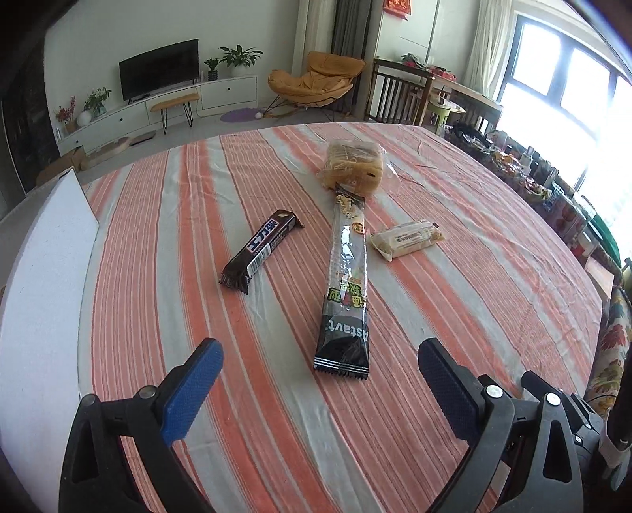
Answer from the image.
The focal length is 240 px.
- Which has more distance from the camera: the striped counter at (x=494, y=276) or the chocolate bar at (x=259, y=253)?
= striped counter
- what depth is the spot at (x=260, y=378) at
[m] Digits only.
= 0.158
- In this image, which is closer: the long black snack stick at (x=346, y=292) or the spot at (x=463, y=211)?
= long black snack stick at (x=346, y=292)
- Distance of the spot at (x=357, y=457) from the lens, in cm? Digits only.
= 12.8
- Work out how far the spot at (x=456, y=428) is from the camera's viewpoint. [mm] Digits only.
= 65
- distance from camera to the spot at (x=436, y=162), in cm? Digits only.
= 43.1
